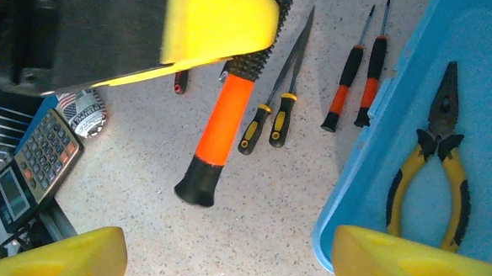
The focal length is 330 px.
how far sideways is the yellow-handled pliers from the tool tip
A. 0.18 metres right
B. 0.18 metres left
A
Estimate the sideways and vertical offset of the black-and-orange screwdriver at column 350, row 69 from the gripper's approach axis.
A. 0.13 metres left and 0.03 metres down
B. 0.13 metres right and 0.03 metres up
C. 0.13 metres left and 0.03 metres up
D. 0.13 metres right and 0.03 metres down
D
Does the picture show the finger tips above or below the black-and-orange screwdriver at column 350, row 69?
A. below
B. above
A
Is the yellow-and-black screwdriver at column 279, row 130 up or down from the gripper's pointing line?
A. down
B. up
A
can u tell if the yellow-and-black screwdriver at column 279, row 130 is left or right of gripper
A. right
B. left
A
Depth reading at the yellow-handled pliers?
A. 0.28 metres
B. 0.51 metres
A
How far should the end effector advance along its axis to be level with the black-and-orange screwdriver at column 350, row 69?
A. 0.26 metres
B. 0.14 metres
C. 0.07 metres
A
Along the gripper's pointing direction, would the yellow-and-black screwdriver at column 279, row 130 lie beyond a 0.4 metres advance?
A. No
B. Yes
A
